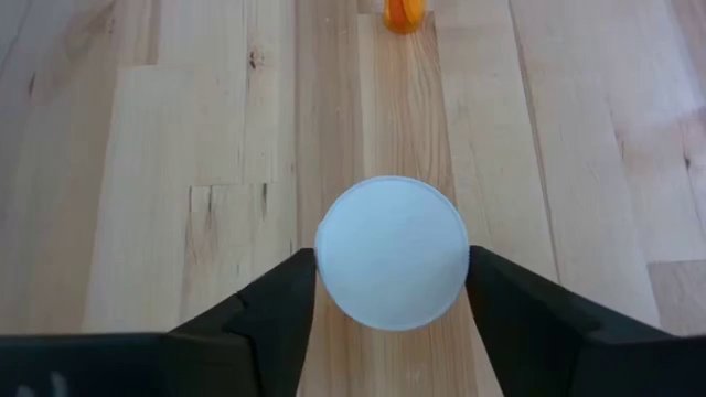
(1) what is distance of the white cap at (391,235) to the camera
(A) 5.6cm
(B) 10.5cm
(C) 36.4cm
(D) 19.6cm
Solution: (B) 10.5cm
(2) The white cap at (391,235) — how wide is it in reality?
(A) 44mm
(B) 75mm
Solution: (A) 44mm
